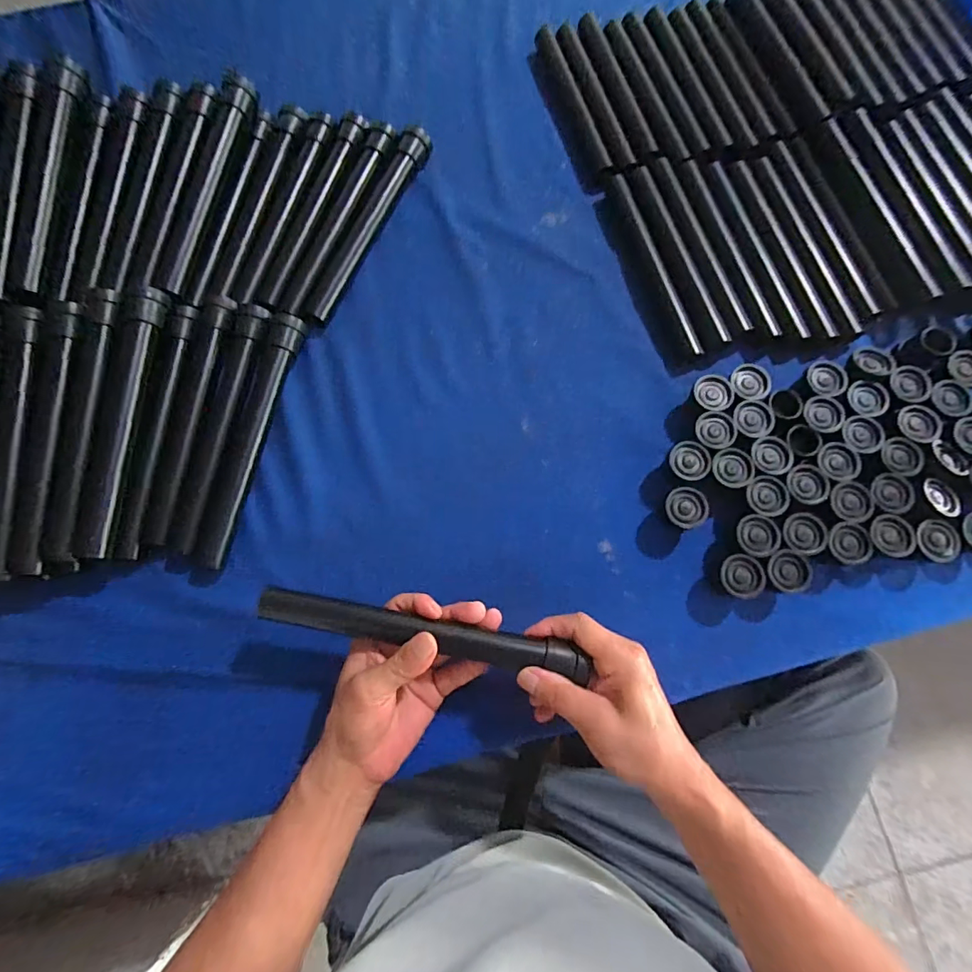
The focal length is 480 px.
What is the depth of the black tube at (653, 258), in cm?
49.1
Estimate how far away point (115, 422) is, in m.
0.41
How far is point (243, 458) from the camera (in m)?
0.44
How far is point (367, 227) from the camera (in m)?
0.49
